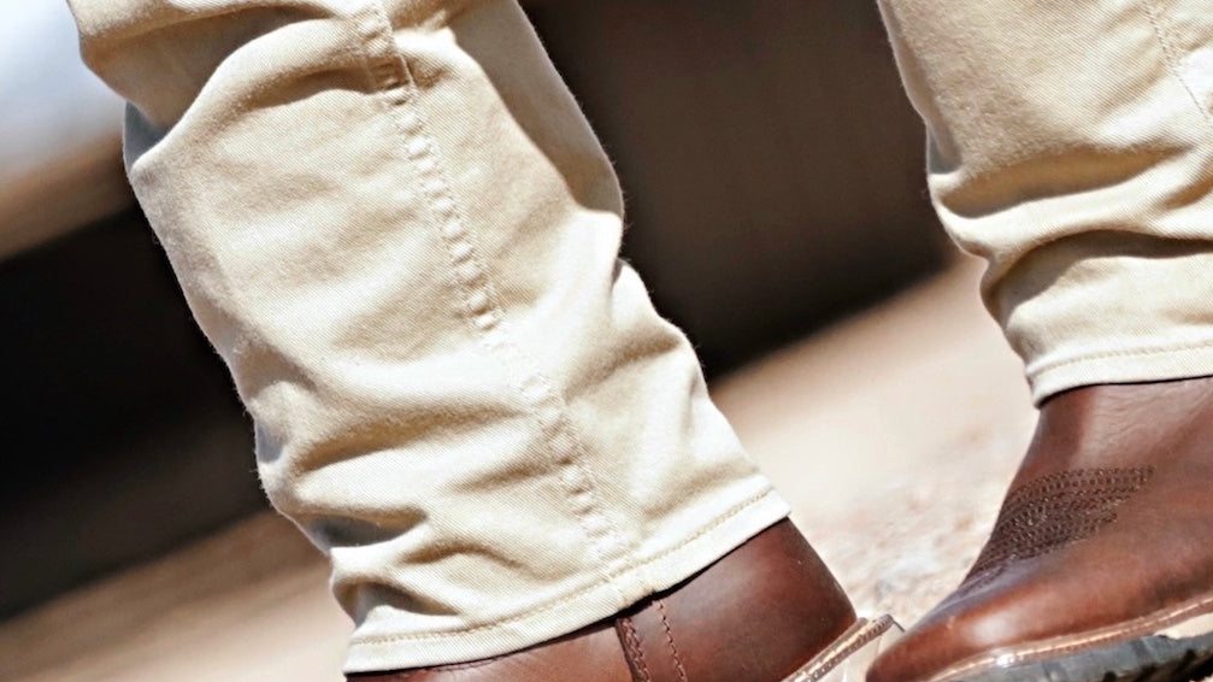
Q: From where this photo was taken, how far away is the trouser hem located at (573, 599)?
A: about 98.0 cm
